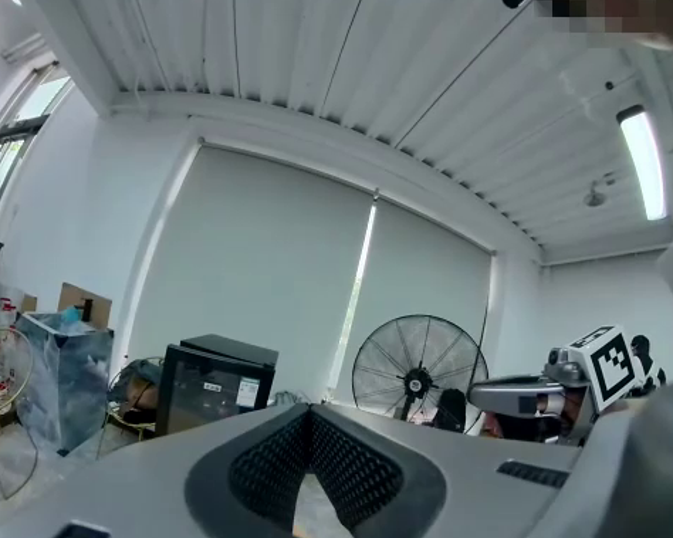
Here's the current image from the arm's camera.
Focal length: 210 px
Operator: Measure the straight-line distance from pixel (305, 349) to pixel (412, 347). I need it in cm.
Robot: ~86.7 centimetres.
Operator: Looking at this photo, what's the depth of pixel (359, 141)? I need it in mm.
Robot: ~1814 millimetres.
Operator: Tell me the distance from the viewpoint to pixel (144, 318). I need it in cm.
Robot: ~127.5 centimetres.
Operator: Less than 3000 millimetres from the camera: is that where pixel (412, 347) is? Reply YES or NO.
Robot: YES.
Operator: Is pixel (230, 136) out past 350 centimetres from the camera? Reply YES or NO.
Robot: NO.
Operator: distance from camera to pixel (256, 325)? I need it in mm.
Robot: ~1565 millimetres.
